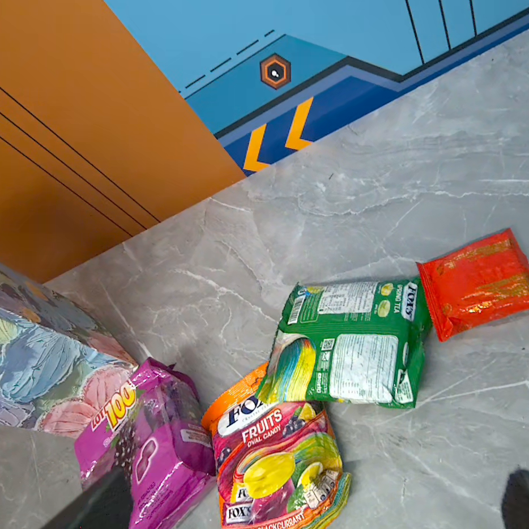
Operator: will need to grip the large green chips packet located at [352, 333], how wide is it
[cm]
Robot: roughly 15.2 cm
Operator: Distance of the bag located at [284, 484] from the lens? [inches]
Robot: roughly 12.7 in
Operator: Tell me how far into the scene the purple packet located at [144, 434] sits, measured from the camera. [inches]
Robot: roughly 15.5 in
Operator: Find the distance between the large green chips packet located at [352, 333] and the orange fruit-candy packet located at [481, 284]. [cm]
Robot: roughly 12.5 cm
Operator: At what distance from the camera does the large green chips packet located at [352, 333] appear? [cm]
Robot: roughly 36.7 cm
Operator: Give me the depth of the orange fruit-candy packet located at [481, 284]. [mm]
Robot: roughly 344 mm
